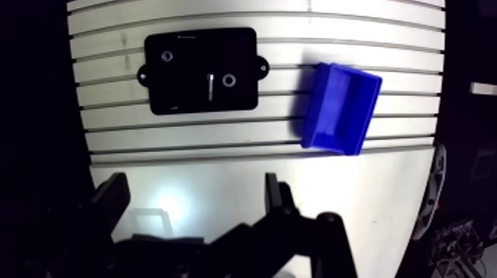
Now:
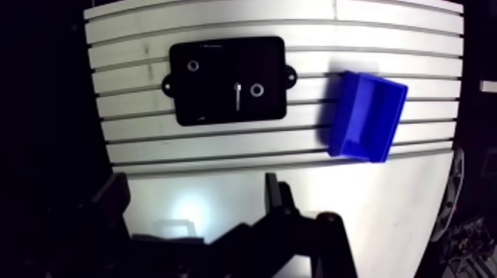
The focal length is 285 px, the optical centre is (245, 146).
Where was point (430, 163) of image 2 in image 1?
[409, 158]
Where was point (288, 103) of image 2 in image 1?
[261, 94]
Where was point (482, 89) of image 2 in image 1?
[472, 91]
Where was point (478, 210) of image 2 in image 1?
[468, 212]
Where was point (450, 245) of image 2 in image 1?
[439, 246]
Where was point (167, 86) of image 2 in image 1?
[142, 76]
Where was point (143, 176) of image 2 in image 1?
[119, 164]
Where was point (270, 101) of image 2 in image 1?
[242, 91]
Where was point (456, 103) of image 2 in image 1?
[438, 99]
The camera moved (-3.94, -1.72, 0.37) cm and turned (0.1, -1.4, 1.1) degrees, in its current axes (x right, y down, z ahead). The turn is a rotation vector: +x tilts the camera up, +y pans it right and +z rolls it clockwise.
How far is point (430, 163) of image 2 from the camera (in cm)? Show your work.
Same point in image 1: (409, 158)
Lens distortion: too large to triangulate
Depth by eye ≈ 56.4 cm
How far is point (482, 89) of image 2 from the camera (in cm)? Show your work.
Same point in image 1: (472, 91)
Lens distortion: too large to triangulate
Depth by eye ≈ 144.1 cm
